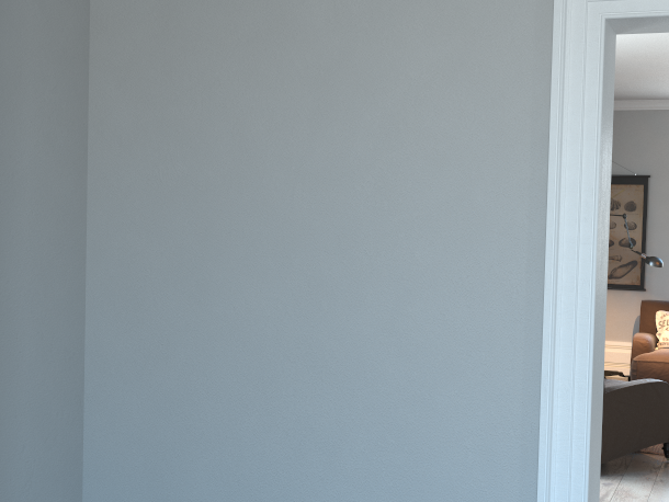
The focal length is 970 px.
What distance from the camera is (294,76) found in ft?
9.61

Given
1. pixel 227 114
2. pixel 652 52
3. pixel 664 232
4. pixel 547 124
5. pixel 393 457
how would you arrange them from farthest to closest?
pixel 664 232, pixel 652 52, pixel 227 114, pixel 393 457, pixel 547 124

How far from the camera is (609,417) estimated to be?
19.1 feet

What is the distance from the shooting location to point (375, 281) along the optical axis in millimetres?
2840

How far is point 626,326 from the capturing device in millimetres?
9524

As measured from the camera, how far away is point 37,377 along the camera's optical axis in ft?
10.0

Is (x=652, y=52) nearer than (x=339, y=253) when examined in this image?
No

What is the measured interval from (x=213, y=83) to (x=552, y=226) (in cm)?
115

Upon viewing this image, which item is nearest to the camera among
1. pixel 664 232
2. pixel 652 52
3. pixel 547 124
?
pixel 547 124

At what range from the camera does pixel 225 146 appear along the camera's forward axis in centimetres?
303

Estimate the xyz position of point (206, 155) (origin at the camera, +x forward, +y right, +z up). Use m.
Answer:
(3.06, -0.40, 0.30)

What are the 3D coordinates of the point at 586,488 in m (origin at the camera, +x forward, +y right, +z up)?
(2.59, 0.68, -0.64)

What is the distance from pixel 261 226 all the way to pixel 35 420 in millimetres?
925

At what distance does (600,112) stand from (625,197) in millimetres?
7234

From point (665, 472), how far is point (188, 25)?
14.1ft

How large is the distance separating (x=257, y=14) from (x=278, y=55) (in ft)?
0.48

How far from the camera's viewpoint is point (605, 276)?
2748mm

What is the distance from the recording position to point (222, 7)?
119 inches

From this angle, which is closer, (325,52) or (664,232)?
(325,52)

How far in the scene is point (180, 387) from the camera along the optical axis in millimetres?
3116

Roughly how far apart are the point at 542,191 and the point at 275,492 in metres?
1.22

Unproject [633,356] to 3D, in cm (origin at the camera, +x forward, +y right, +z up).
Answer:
(837, 261, -92)

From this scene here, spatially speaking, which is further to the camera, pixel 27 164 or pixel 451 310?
pixel 27 164
